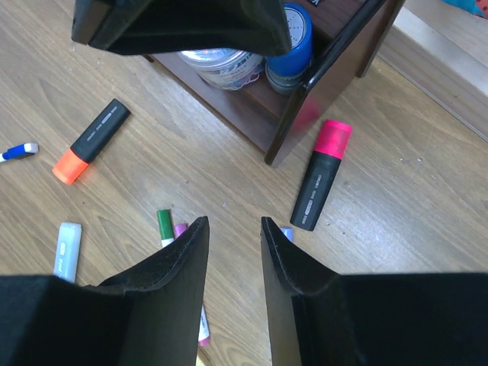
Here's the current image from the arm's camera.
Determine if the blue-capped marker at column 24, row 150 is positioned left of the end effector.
yes

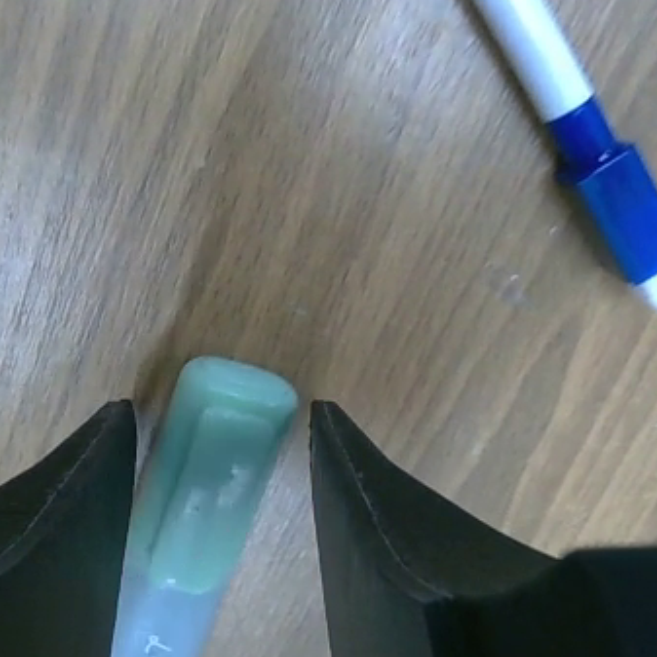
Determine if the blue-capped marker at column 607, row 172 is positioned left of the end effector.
no

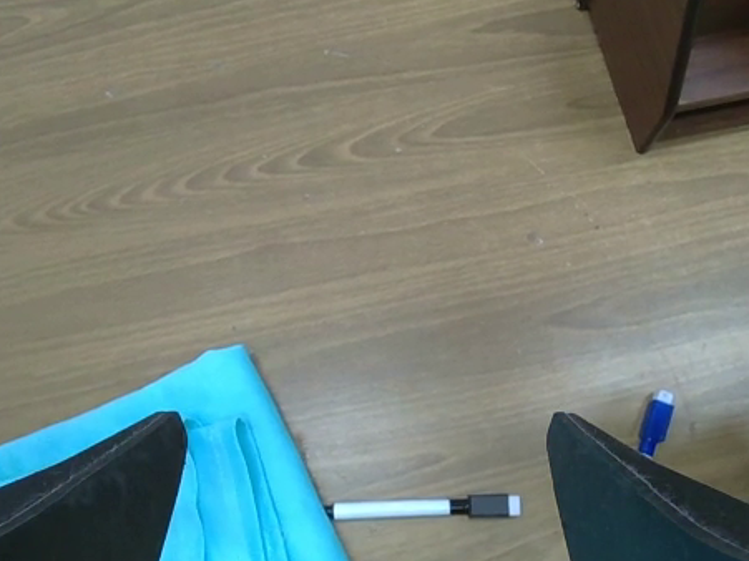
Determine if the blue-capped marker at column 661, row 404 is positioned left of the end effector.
no

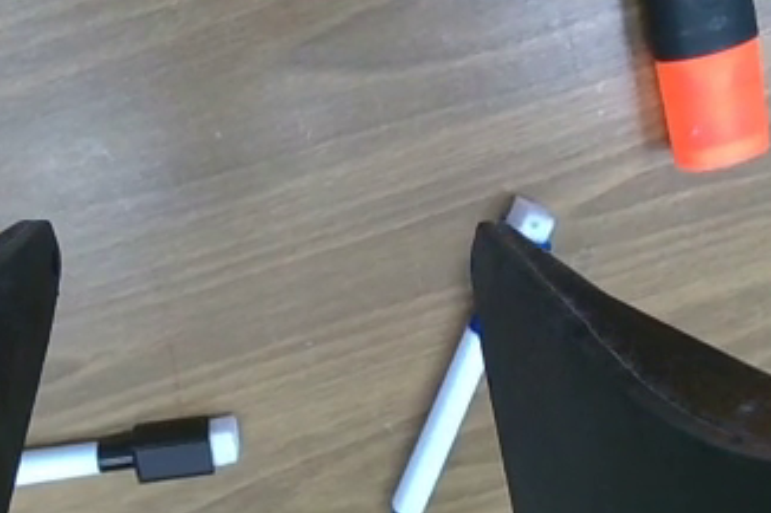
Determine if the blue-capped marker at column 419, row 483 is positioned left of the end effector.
no

